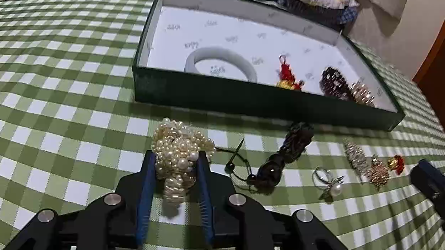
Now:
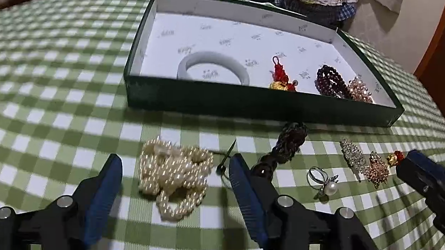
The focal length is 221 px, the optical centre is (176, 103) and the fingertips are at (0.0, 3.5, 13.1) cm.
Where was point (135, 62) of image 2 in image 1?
[143, 55]
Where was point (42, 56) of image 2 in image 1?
[45, 45]
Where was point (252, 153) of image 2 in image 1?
[260, 151]
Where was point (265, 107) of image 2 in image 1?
[272, 106]
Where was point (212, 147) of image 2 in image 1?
[221, 145]
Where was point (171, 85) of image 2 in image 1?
[180, 79]
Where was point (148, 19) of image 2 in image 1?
[155, 12]
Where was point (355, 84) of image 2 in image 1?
[358, 88]
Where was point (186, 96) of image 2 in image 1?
[194, 91]
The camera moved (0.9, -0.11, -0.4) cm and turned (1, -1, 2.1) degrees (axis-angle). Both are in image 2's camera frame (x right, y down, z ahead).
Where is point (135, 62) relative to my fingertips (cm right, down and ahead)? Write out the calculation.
In image 1: (143, 55)
Lens distortion: small
Without the rotation = (143, 55) rotated by (-1, 1, -2.1) degrees = (145, 60)
Parallax in x = 145 - 135 = 10 px
Pixels from centre = 145 - 176 = -31 px
Depth = (focal length · move right - pixels from centre · move ahead) / parallax = (221 · 0.9 - (-31) · (-0.4)) / 10 = (198.9 - 12.4) / 10 = 186.5 / 10 = 18.6 cm
Right of the camera = (x - centre x) · depth / focal length = (135 - 176) · 18.6 / 221 = -3.5 cm
Down from the camera = (y - centre y) · depth / focal length = (62 - 103) · 18.6 / 221 = -3.5 cm
From the fingertips = (right, down, depth) - fingertips = (-3.5, -3.5, 18.6) - (0.0, 3.5, 13.1) = (-3.5, -7.0, 5.5) cm
Would the fingertips close on that exact spot? no
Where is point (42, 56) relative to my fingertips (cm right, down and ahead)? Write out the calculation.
In image 1: (45, 45)
Lens distortion: too large to triangulate
Depth ≈ 22.0 cm
Right of the camera ≈ -15.6 cm
Down from the camera ≈ -5.5 cm
From the fingertips = (right, down, depth) - fingertips = (-15.6, -5.5, 22.0) - (0.0, 3.5, 13.1) = (-15.6, -9.0, 8.9) cm
Would the fingertips close on that exact spot? no
